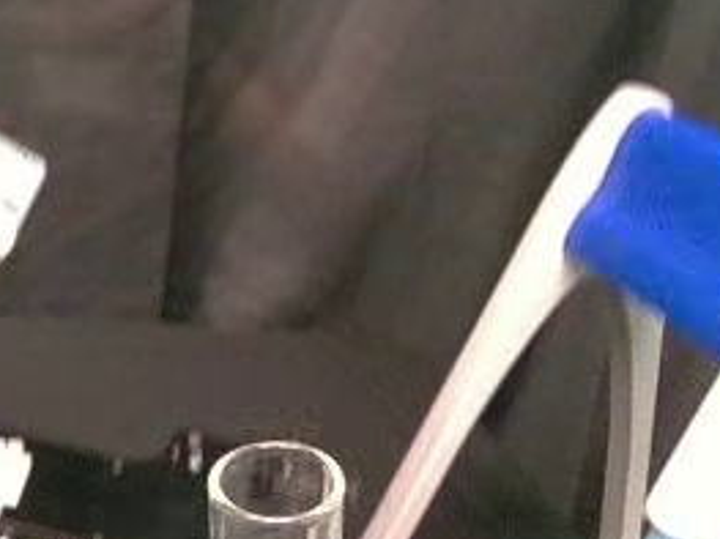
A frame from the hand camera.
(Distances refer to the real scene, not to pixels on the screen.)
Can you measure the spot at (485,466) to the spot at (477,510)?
56mm

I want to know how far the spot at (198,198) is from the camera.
812mm

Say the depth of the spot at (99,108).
754mm

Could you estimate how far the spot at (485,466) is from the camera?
726mm

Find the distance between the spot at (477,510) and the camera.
674mm

